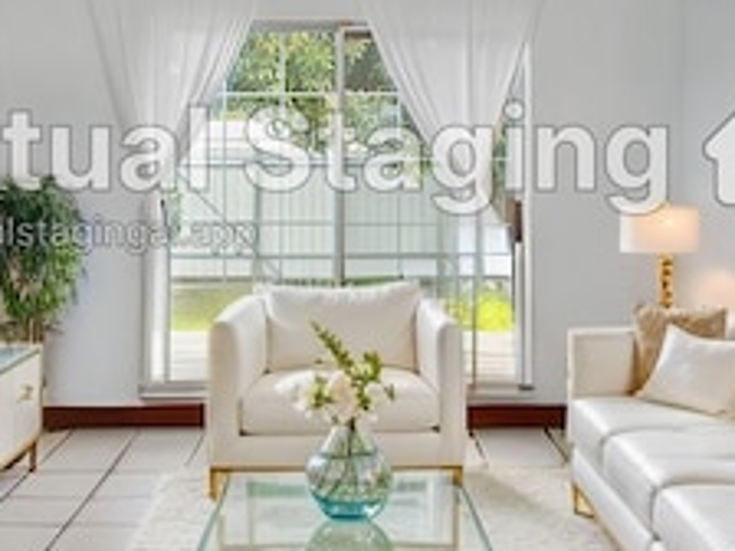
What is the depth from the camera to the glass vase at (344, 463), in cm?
336.1
